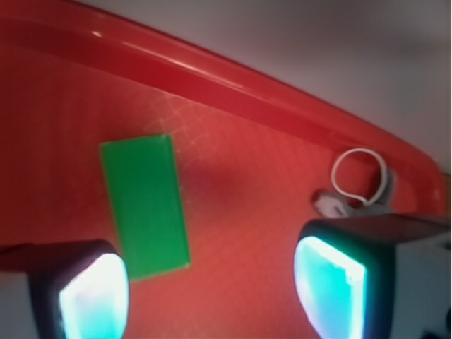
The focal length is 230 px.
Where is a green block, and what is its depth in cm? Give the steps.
Pixel: (145, 205)
Edge pixels: (135, 138), (157, 274)
Size in pixels = √((157 − 135)² + (274 − 138)²) = 138 px
Real size ≈ 6.5 cm
Distance from the camera = focal length × real size ÷ size in pixels = 230 × 6.5 ÷ 138 = 10.8 cm
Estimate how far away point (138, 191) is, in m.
0.10
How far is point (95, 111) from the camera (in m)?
0.10
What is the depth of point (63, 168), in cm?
10.2
